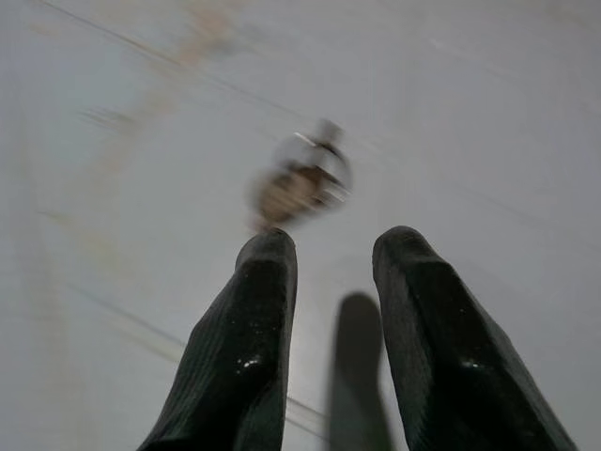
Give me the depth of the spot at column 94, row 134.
5.8 inches
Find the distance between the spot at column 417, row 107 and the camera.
7.6 inches
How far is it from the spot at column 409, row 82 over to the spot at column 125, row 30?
5.8 inches
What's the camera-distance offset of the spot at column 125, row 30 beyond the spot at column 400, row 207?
1.2 inches
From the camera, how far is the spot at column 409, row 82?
8.1 inches
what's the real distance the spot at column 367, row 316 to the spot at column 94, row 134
4.8 inches
